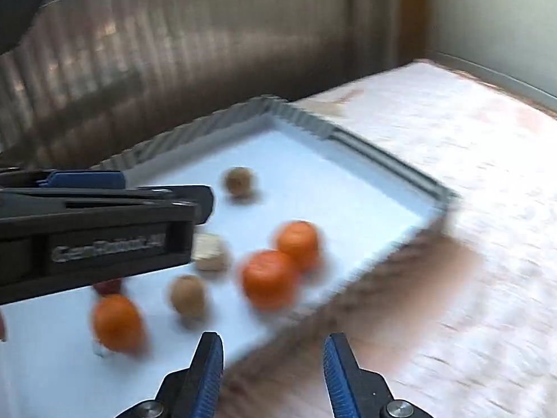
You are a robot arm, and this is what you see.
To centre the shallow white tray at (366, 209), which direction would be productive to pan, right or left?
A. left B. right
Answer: B.
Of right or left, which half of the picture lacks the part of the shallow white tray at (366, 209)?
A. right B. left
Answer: B.
